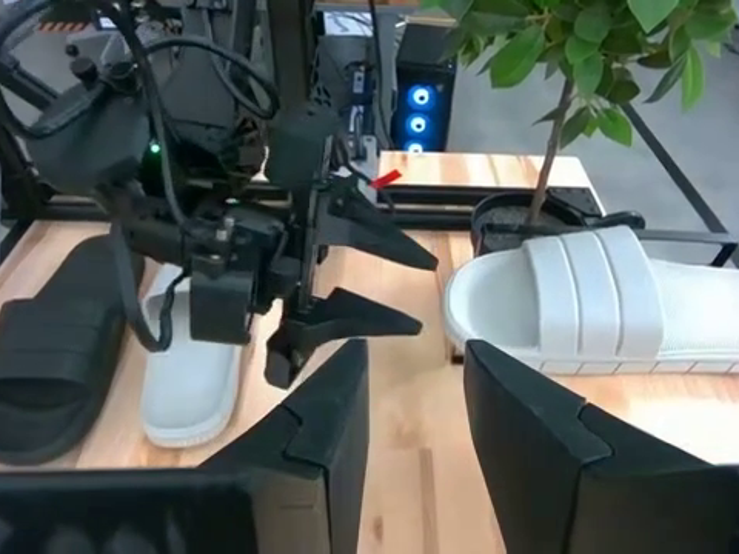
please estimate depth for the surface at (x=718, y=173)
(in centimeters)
about 235.0 cm

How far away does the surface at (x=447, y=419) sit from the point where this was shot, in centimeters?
about 47.4 cm

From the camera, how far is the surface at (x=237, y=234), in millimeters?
about 274 mm

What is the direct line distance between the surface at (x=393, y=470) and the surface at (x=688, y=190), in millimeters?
about 2372 mm

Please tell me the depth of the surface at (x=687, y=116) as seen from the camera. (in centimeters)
about 274.1 cm

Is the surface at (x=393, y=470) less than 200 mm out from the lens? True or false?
false

